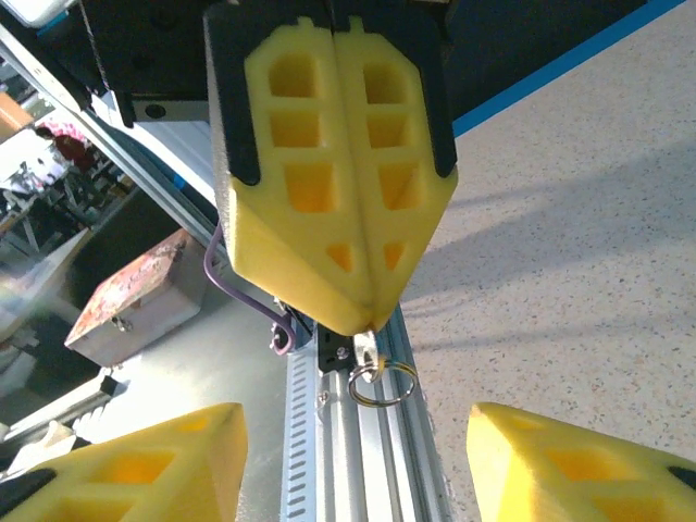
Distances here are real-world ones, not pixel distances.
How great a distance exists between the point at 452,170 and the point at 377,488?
32.3 cm

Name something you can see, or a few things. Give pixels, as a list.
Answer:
- thin wire ring [383, 383]
- small silvery key [369, 348]

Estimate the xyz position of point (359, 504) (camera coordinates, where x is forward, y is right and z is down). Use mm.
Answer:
(347, 8, 196)

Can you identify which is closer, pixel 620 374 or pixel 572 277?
pixel 620 374

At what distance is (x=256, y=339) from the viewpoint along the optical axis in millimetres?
598

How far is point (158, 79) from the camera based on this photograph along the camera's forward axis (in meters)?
0.12

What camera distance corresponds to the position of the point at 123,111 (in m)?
0.13

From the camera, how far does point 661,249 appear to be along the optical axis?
1.148 feet

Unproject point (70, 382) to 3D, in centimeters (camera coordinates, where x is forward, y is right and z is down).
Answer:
(207.7, -137.8, 57.6)

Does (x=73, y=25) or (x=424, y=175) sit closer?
(x=424, y=175)

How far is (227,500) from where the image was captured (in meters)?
0.08

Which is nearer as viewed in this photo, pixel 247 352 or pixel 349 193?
pixel 349 193

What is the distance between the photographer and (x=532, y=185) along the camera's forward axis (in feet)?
1.62

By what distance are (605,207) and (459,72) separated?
38.6cm

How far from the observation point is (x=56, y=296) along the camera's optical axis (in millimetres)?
2016

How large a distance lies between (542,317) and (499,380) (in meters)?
0.07

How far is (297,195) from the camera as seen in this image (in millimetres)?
90

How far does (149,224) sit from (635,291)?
8.314ft
